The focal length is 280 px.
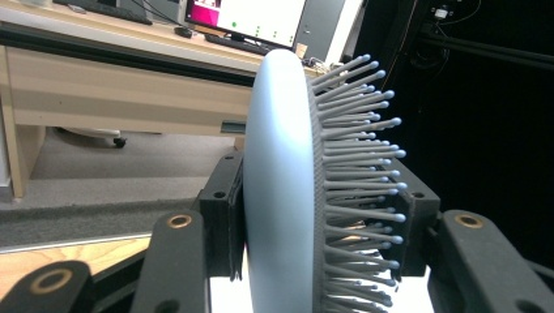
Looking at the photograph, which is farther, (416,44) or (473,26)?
(416,44)

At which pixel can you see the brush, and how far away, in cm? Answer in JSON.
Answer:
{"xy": [281, 189], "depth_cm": 6.8}

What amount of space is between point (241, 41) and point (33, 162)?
3.806ft

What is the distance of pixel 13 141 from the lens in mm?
1045

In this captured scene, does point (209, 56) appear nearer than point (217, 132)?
Yes

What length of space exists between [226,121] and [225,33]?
19.59 inches

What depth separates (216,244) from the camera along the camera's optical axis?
7.8 centimetres

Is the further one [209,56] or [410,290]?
[209,56]

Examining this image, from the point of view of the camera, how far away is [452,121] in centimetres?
117.5

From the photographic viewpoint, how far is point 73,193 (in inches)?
48.96

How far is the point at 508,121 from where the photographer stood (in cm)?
98.8

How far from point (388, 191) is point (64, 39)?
36.32 inches

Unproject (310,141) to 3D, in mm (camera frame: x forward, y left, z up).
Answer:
(71, -8, 4)

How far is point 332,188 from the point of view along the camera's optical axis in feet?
0.274

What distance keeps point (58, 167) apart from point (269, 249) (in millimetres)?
1665

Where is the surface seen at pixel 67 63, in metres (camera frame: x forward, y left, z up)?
(1.000, 0.748, 0.333)

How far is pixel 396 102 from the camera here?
4.322 ft

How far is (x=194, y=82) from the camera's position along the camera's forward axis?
1224 millimetres
